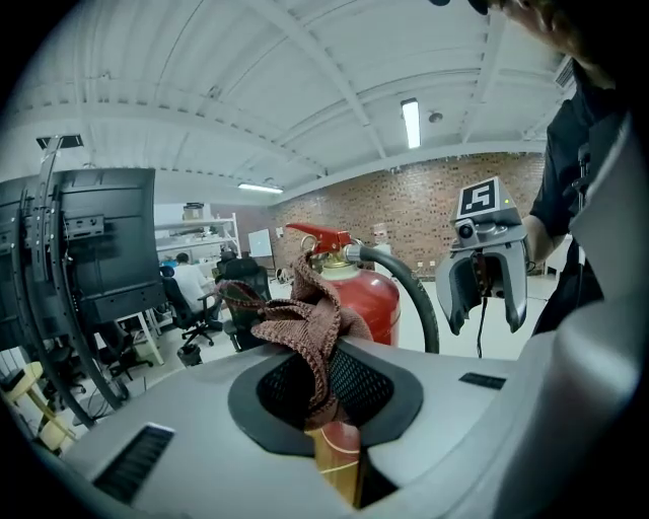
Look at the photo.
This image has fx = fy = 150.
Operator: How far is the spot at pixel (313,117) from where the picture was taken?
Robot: 1676 millimetres.
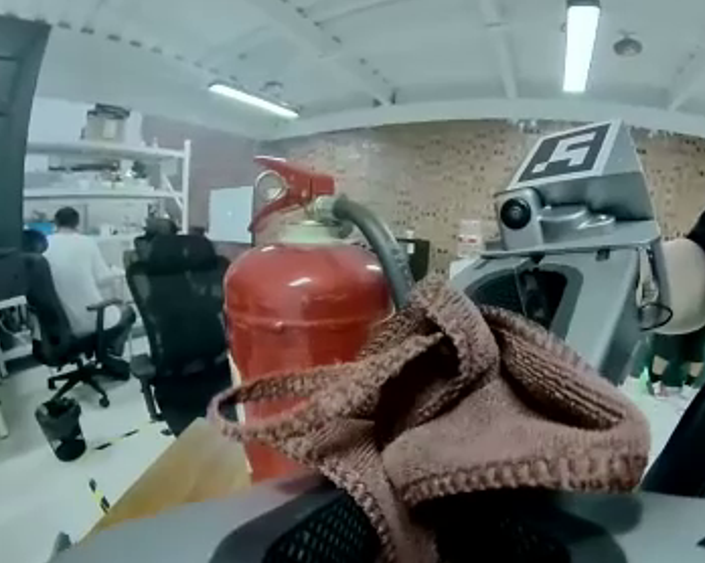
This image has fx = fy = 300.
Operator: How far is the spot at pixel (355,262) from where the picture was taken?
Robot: 201 millimetres.
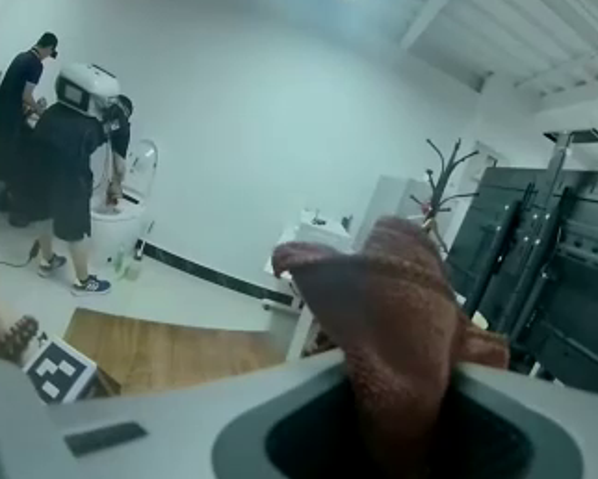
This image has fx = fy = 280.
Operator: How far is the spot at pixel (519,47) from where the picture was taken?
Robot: 1445 millimetres.
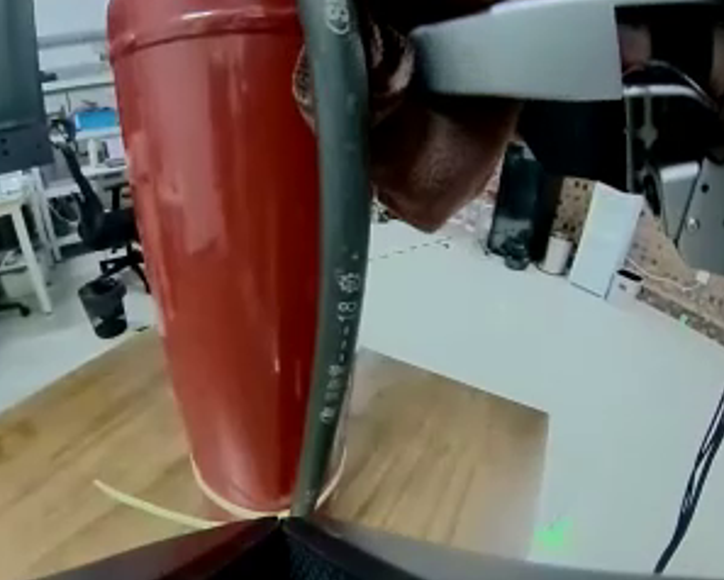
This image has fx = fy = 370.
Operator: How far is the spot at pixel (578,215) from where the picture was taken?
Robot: 3025 millimetres.
